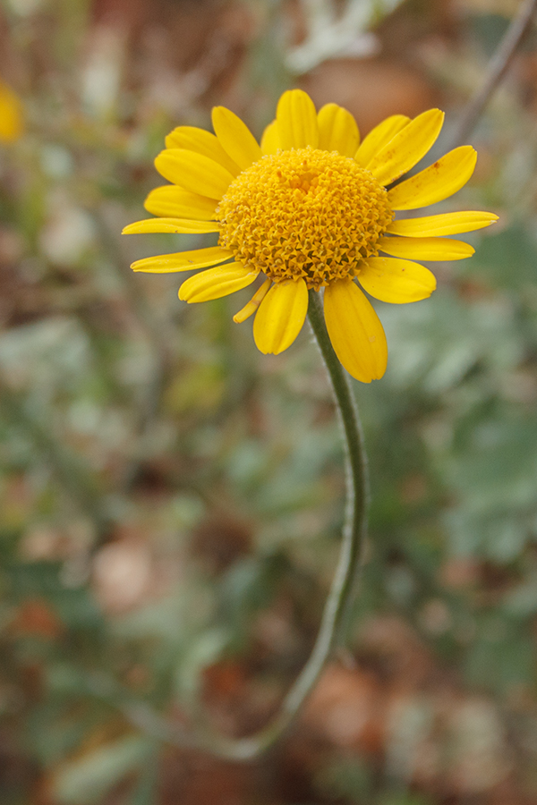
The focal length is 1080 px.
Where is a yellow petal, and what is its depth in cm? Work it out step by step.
Location: (442, 224)
Edge pixels: (386, 230), (497, 217)
Size in pixels = sqrt((497 - 386)^2 + (230 - 217)^2) = 112 px
Real size ≈ 1.1 cm
Distance from the camera = focal length * real size / size in pixels = 1080 * 1.1 / 112 = 10.6 cm
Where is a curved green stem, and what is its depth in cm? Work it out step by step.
Location: (334, 598)
Edge pixels: (234, 759), (319, 301)
Size in pixels = sqrt((319 - 234)^2 + (759 - 301)^2) = 466 px
Real size ≈ 5.0 cm
Distance from the camera = focal length * real size / size in pixels = 1080 * 5.0 / 466 = 11.6 cm
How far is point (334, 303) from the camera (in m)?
0.104
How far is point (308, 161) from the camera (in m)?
0.109
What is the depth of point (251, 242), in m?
0.107
